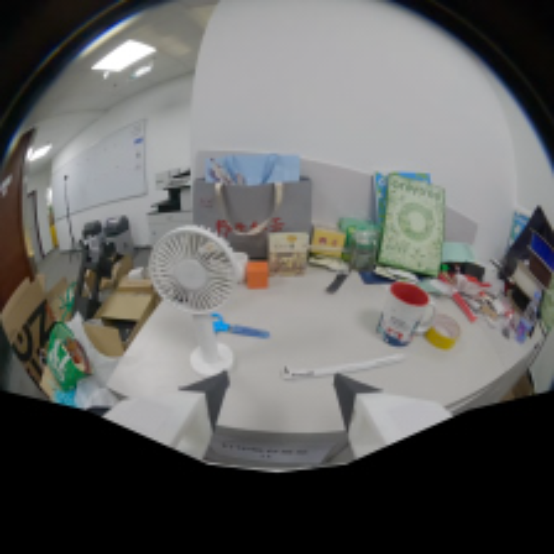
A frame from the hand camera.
Compare the white fan at (199, 278) with the grey bag at (265, 213): which one is closer to the camera? The white fan
how far away is the spot at (310, 327) from the camera in this shot
Roughly is fine. Around 0.40m
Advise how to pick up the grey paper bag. Lift it by its handles
How far does the camera sit from the spot at pixel (335, 221)? Roughly is fine. Around 0.69m
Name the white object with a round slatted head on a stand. A small desk fan
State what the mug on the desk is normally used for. Holding drinks
